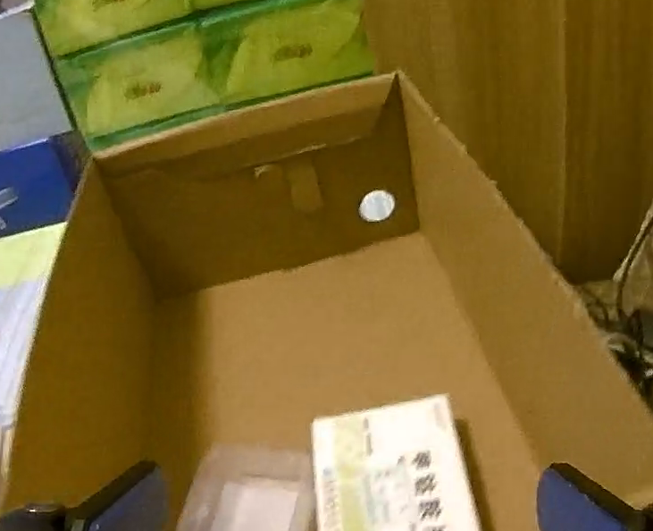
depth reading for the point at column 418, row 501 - 28.3cm
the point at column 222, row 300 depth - 45.5cm
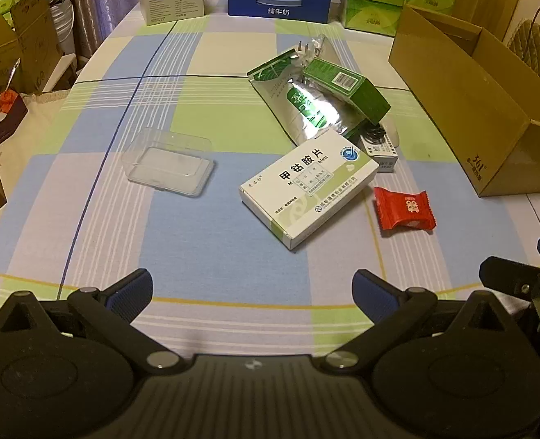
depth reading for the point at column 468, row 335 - 6.3cm
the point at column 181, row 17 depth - 50.4cm
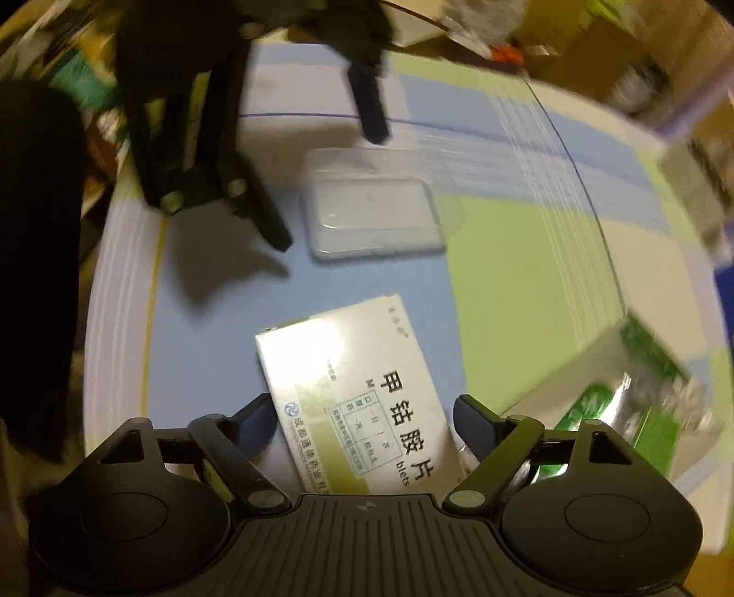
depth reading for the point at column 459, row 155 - 21.3cm
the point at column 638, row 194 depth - 25.8cm
